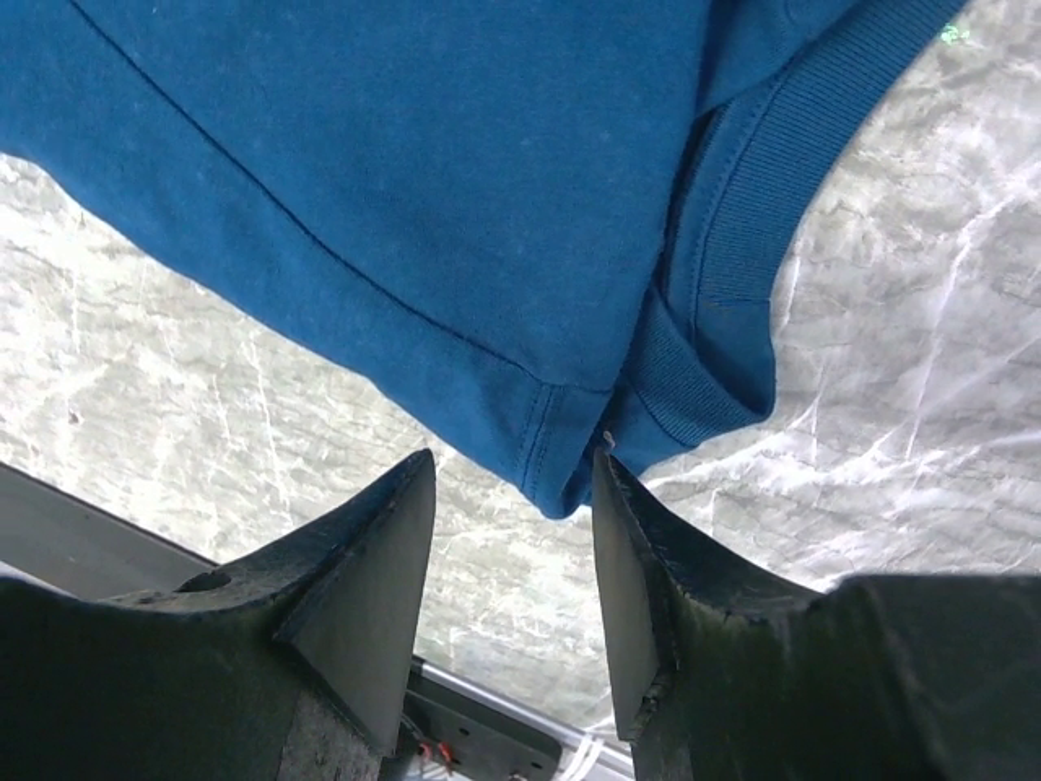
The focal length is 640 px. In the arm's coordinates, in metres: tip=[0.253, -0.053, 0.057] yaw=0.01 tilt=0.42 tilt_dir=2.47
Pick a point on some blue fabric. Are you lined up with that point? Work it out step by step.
Blue fabric: pixel (522, 210)
Spot straight below the gripper: (543, 409)
Gap right in the picture ~ -0.009 m
Gap up in the picture ~ 0.049 m
Picture right, in the arm's axes = (cos(yaw), sin(yaw)) = (cos(0.01), sin(0.01)) = (1.000, 0.010)
Picture up, in the arm's axes = (-sin(yaw), cos(yaw)) = (-0.010, 1.000)
Move = gap right * picture right + gap up * picture up = -0.009 * (1.000, 0.010) + 0.049 * (-0.010, 1.000) = (-0.009, 0.049) m
New position = tip + move = (0.253, -0.053) + (-0.009, 0.049) = (0.244, -0.004) m
Distance to move = sqrt((-0.009)**2 + 0.049**2) = 0.050 m
Lined up (within 0.02 m)? 0.050 >= 0.02, so no
